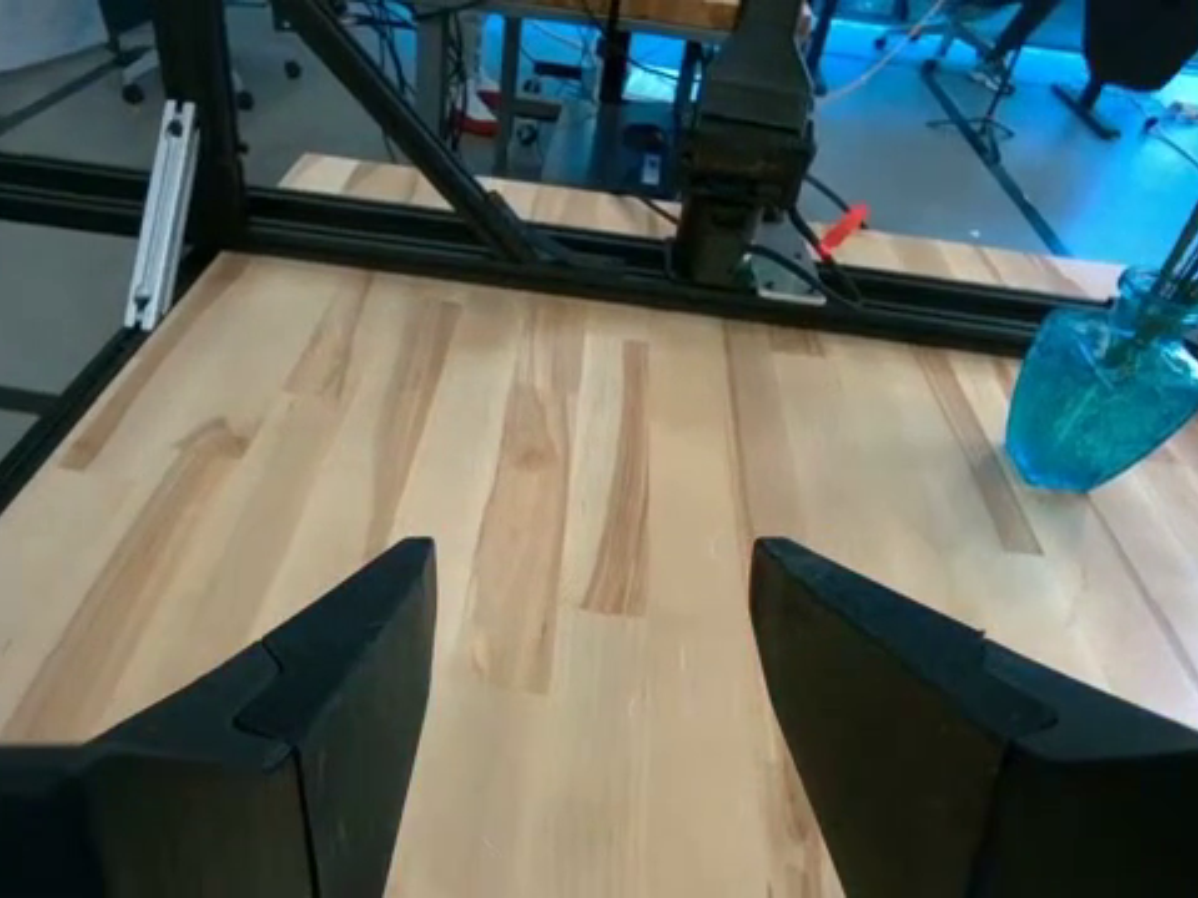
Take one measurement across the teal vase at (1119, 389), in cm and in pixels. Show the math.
Physical size ≈ 8.8 cm
Edges: (1071, 310), (1155, 449)
Apparent size = √((1155 - 1071)² + (449 - 310)²) = 162 px
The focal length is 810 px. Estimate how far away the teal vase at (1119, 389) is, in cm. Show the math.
Depth = focal length × physical size / apparent size = 810 × 8.8 / 162 = 44.0 cm
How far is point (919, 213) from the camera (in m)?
2.793
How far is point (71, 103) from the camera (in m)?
2.963
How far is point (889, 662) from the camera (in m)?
0.075
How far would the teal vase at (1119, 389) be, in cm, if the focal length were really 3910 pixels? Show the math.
Depth = focal length × physical size / apparent size = 3910 × 8.8 / 162 = 212.4 cm
